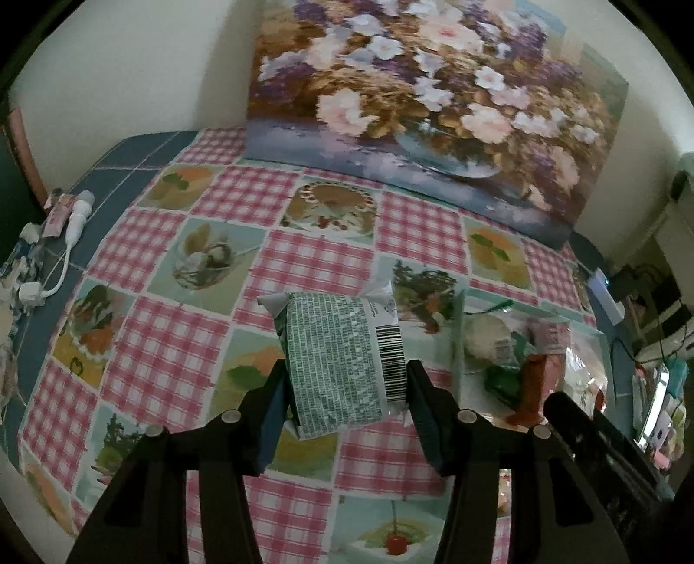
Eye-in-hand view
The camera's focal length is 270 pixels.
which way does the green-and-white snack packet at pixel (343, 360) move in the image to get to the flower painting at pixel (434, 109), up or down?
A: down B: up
B
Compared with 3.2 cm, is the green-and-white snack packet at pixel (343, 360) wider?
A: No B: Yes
B
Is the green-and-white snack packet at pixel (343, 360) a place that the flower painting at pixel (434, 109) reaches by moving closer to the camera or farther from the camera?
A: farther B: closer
B
